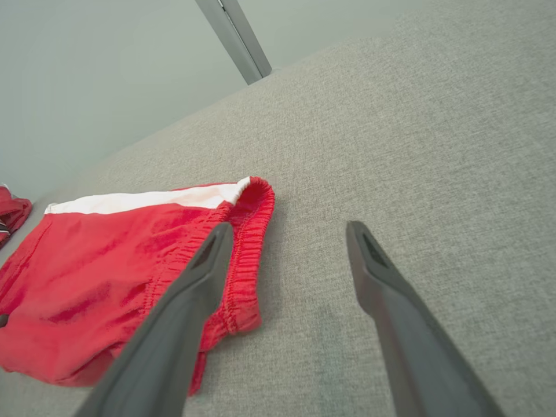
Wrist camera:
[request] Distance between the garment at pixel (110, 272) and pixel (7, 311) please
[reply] 6.1 inches
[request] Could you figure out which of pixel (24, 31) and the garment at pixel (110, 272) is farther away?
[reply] pixel (24, 31)
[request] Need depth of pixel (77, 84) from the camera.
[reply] 25.7 inches
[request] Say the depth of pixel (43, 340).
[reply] 8.3 inches
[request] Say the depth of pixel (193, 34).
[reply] 22.5 inches
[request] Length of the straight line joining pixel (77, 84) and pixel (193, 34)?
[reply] 12.3 inches
